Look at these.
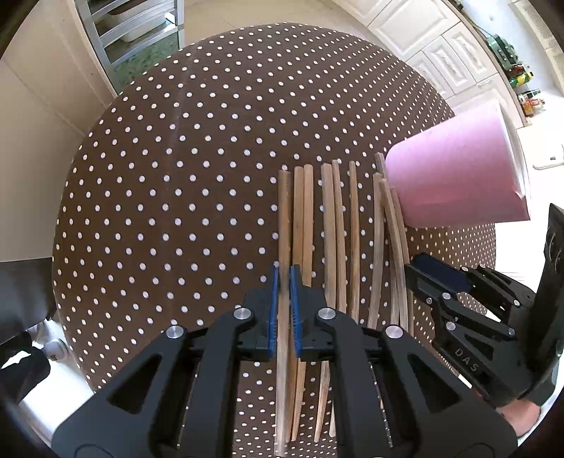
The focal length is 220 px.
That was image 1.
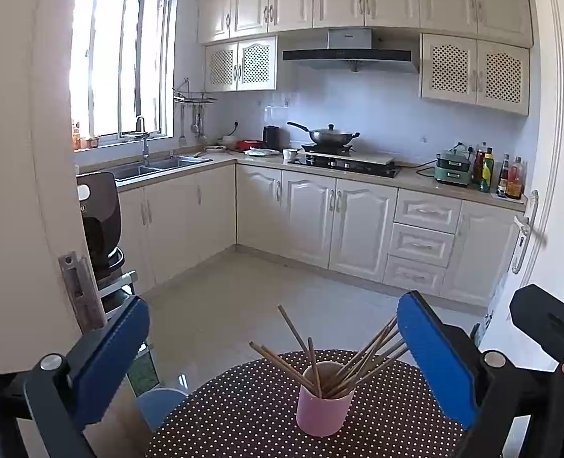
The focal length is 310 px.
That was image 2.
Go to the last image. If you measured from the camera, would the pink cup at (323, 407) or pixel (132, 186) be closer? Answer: the pink cup at (323, 407)
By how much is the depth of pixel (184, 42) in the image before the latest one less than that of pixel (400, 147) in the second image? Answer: 1363 millimetres
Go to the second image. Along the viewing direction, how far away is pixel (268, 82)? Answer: about 2156 millimetres
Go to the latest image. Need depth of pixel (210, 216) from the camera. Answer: about 2125 millimetres
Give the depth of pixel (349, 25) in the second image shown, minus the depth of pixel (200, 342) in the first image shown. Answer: 1570 millimetres
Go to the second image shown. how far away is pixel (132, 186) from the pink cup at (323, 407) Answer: about 1489 millimetres
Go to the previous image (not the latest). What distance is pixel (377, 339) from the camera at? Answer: about 65 millimetres
